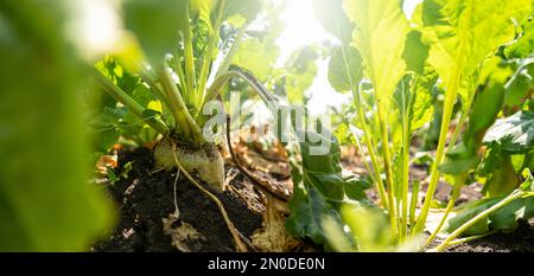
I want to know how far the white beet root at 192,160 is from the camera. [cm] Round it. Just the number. 116
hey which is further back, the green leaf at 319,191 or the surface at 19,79 green leaf at 319,191
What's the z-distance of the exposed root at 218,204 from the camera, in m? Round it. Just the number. 1.10
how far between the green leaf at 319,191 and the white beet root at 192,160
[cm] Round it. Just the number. 21
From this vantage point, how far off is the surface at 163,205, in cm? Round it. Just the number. 109
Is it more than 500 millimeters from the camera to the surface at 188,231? Yep
